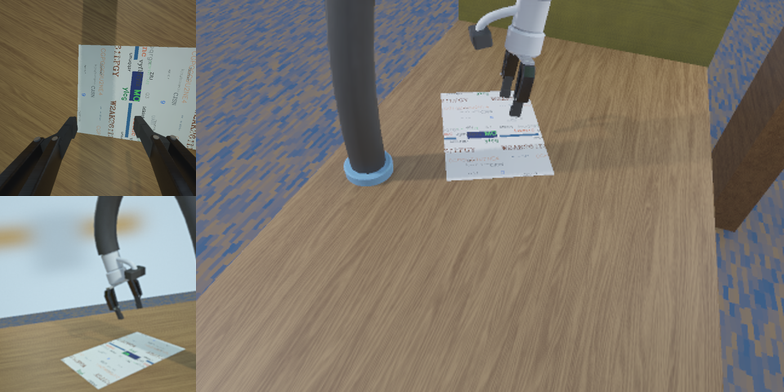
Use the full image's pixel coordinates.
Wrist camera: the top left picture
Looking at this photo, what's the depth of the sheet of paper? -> Around 20.9 cm.
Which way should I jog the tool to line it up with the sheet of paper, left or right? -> Right.
